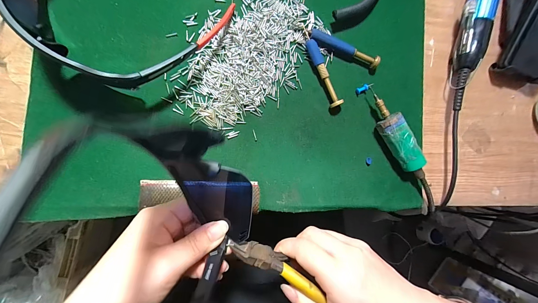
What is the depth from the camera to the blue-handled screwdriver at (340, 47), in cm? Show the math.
Edges: (310, 34), (378, 64)
Real span across the view ≈ 8.6 cm
Span in the image = √((378 − 310)² + (64 − 34)²) = 74 px
Focal length ≈ 240 px
Depth = focal length × real span ÷ span in the image = 240 × 8.6 ÷ 74 = 27.9 cm
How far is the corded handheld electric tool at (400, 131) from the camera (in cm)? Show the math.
Edges: (374, 98), (424, 176)
Real span across the view ≈ 10.6 cm
Span in the image = √((424 − 374)² + (176 − 98)²) = 93 px
Depth = focal length × real span ÷ span in the image = 240 × 10.6 ÷ 93 = 27.4 cm
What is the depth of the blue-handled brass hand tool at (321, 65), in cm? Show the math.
Edges: (308, 31), (339, 106)
Real span across the view ≈ 9.1 cm
Span in the image = √((339 − 308)² + (106 − 31)²) = 81 px
Depth = focal length × real span ÷ span in the image = 240 × 9.1 ÷ 81 = 27.0 cm
